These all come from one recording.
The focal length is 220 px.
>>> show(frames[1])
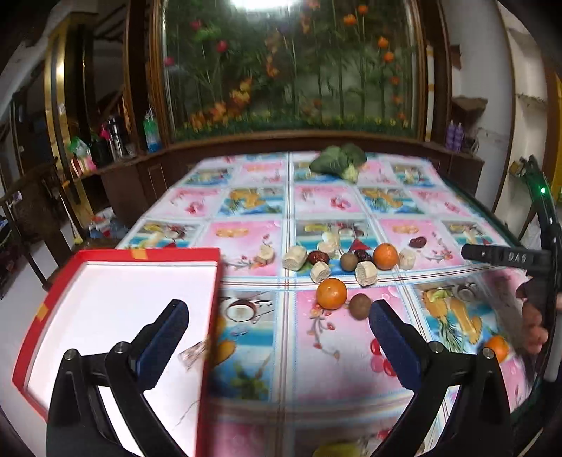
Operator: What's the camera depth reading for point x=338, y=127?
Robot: 122.2 cm
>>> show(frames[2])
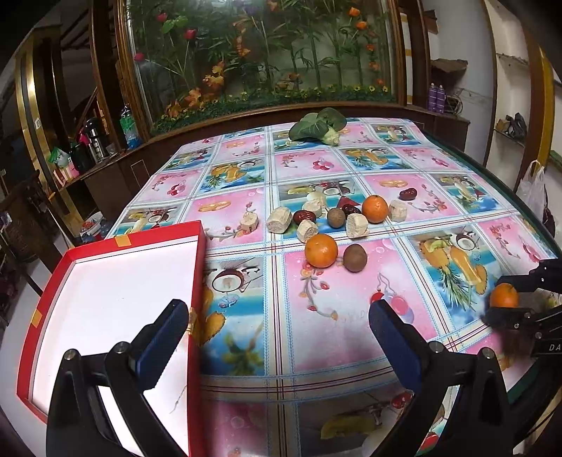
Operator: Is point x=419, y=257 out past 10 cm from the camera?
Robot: yes
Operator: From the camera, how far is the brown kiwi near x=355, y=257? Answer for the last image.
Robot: 18.7 cm
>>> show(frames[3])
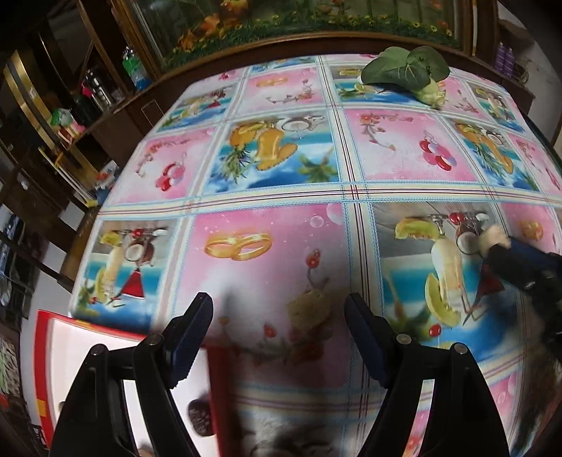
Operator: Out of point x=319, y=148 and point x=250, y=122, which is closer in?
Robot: point x=319, y=148
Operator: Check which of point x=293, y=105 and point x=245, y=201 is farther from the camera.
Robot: point x=293, y=105
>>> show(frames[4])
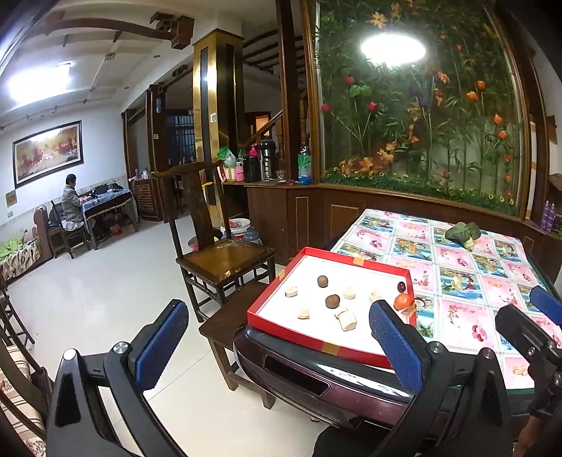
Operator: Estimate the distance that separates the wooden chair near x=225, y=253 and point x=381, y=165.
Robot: 123.1 cm
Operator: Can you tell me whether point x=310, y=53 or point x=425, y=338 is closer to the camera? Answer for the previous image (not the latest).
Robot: point x=425, y=338
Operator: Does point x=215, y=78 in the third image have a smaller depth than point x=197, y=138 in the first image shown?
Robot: yes
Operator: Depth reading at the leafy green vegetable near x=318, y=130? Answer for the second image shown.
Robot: 44.7 cm
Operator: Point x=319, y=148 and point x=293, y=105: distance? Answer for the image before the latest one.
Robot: 10.3 cm
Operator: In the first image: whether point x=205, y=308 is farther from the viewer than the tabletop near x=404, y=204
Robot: no
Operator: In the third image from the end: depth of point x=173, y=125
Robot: 116.0 cm
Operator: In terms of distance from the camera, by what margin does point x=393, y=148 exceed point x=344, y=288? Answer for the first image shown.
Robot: 97.6 cm
